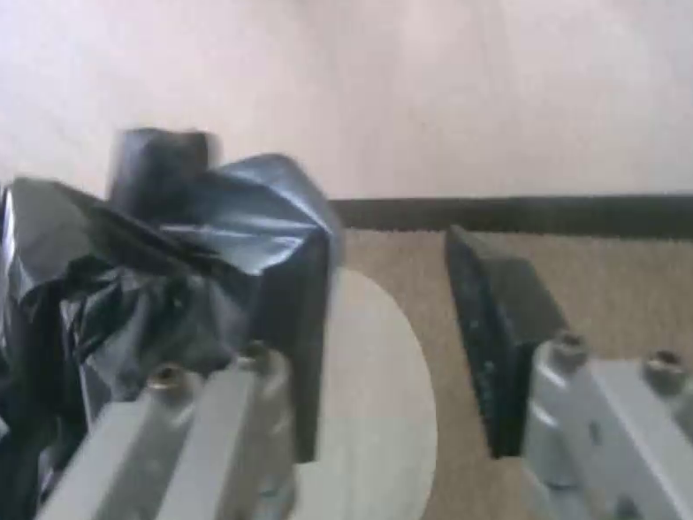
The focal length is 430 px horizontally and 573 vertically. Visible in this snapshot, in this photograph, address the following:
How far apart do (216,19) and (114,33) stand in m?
0.22

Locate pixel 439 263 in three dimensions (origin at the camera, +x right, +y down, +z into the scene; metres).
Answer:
(0.145, 0.005, 0.666)

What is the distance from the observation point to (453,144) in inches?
21.67

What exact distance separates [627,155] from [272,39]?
0.42 metres

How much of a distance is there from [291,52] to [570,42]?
317mm

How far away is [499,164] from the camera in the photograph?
54.3 cm

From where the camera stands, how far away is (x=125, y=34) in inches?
25.37

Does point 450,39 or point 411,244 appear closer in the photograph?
point 450,39

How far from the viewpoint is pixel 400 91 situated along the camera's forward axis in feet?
1.70

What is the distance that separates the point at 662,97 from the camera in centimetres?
39.9

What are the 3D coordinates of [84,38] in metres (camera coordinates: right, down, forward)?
(-0.424, -0.269, 0.696)

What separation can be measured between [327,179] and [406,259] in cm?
16.5

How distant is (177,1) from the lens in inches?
21.69

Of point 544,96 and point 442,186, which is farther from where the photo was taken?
point 442,186

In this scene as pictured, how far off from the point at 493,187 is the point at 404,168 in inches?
4.97

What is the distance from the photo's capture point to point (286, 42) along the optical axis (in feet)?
1.74

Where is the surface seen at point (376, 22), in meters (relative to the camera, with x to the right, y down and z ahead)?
(0.032, -0.191, 0.458)

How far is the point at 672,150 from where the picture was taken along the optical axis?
0.44 metres

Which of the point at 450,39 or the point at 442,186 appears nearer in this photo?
the point at 450,39

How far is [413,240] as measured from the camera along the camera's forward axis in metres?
0.71

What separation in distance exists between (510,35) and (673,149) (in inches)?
7.76
